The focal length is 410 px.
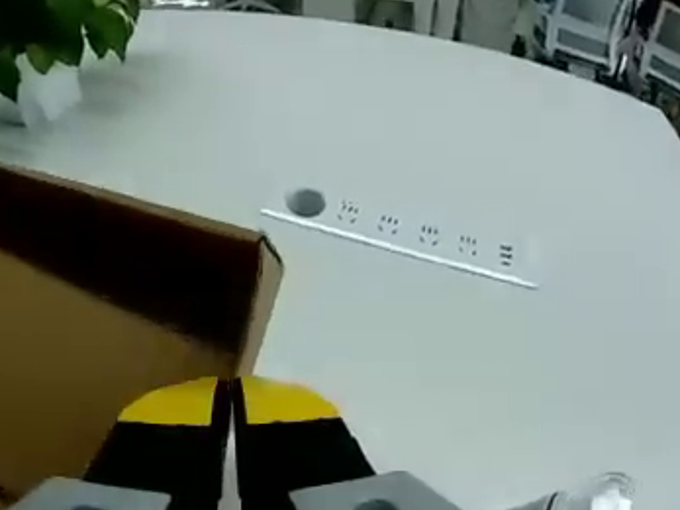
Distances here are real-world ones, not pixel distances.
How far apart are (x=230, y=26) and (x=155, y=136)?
0.432 metres

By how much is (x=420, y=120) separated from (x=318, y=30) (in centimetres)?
37.7

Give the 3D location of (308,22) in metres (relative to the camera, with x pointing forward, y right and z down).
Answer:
(0.786, -0.046, -0.493)

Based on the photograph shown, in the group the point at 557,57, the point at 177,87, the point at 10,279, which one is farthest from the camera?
the point at 557,57

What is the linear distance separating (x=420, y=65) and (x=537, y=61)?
1.861 meters

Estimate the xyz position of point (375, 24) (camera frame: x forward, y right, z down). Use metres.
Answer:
(2.668, 0.337, -1.628)

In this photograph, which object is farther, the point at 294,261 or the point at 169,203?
the point at 169,203

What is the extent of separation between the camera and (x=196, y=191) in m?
0.414

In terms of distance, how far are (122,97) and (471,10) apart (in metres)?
2.450

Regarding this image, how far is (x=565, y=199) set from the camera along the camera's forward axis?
1.498ft

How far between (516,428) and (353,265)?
0.201 metres

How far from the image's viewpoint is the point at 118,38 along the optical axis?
441 mm

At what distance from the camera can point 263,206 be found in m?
0.407

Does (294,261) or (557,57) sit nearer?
(294,261)

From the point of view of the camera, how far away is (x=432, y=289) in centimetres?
35.9

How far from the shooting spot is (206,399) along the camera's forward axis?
9.5 centimetres

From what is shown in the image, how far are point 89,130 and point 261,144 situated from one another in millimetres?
254

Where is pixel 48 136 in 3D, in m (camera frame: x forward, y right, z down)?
(0.465, -0.412, -0.165)

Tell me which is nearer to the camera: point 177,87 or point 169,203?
point 169,203

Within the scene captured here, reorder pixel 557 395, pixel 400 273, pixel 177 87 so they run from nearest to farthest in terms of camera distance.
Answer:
1. pixel 557 395
2. pixel 400 273
3. pixel 177 87

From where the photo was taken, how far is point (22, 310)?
155 millimetres

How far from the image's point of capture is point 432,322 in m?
0.337

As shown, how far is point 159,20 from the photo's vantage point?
2.617ft
